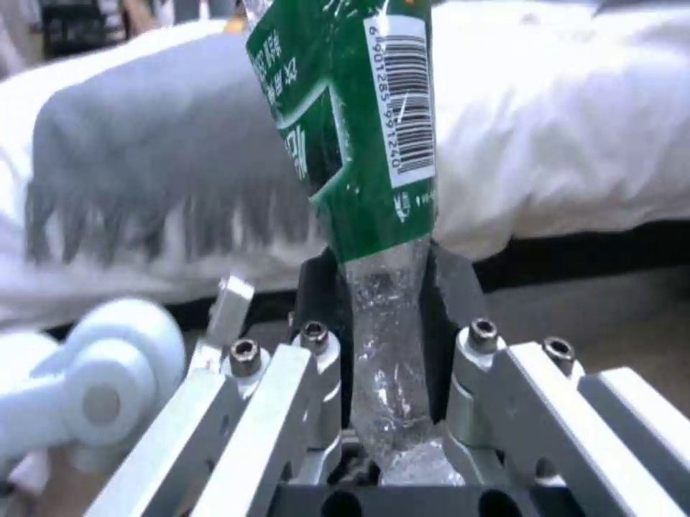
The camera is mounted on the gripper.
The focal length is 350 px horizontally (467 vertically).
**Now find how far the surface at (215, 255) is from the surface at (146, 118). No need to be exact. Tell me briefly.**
Approximately 19 centimetres.

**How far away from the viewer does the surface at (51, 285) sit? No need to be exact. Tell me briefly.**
That's 55 centimetres.

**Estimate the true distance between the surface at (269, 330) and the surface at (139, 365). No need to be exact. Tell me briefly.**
Best guess: 42 centimetres.

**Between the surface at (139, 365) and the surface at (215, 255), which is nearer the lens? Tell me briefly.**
The surface at (139, 365).

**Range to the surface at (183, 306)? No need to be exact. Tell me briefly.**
I'd estimate 64 centimetres.

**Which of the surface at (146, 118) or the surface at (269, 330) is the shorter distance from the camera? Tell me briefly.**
The surface at (146, 118) is in front.

